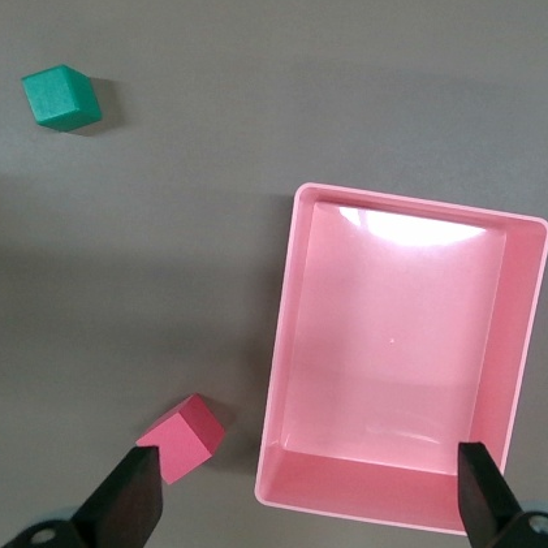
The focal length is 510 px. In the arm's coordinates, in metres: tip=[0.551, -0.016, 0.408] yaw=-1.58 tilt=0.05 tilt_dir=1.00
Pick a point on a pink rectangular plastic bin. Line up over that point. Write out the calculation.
Pink rectangular plastic bin: at (408, 309)
Where the gripper would land: (345, 289)
Gap right in the picture ≈ 0.071 m
Gap up in the picture ≈ -0.023 m
Picture right, in the arm's axes = (cos(yaw), sin(yaw)) = (cos(-1.58), sin(-1.58)) = (-0.009, -1.000)
Picture up, in the arm's axes = (-sin(yaw), cos(yaw)) = (1.000, -0.009)
Move = gap right × picture right + gap up × picture up = 0.071 × (-0.009, -1.000) + (-0.023) × (1.000, -0.009) = (-0.024, -0.071) m
Target = tip + move = (0.551, -0.016) + (-0.024, -0.071) = (0.527, -0.087) m
Distance to move = √((-0.024)² + (-0.071)²) = 0.075 m
Lined up already (within 0.02 m)? 0.075 ≥ 0.02, so no
